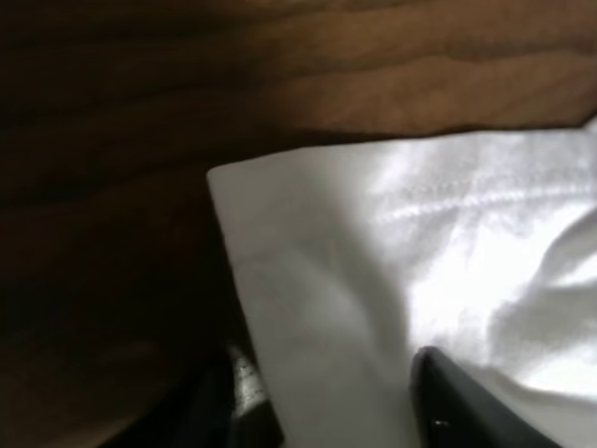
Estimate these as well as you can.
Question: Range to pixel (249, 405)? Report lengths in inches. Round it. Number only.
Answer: 4

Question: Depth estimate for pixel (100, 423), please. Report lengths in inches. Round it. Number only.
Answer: 4

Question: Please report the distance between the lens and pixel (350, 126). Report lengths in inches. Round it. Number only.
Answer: 4

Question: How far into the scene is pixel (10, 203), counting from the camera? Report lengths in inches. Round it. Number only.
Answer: 3

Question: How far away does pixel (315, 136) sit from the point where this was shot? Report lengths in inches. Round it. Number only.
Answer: 4

